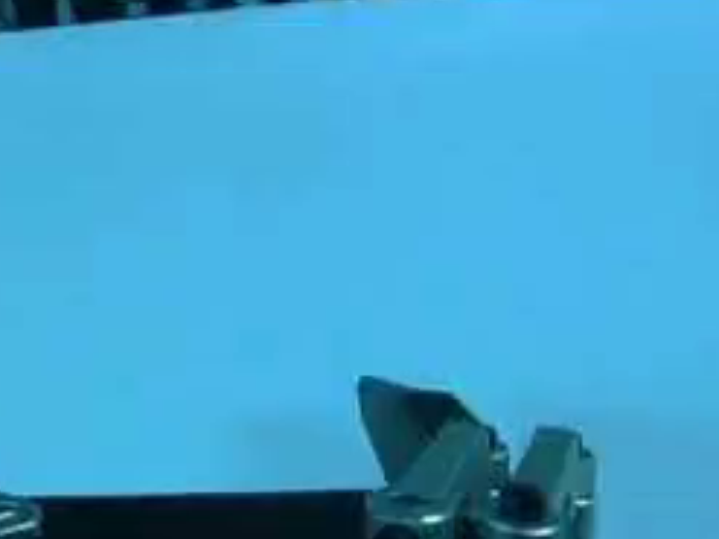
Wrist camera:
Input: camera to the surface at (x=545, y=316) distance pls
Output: 38.9 centimetres
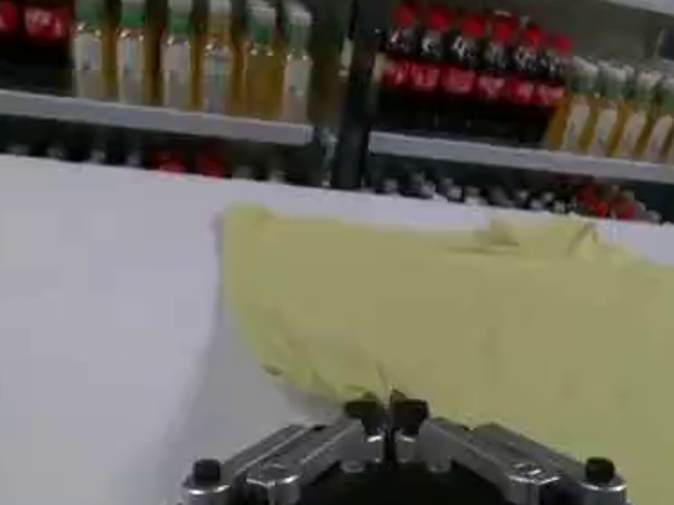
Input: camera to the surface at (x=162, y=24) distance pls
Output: 108.0 centimetres
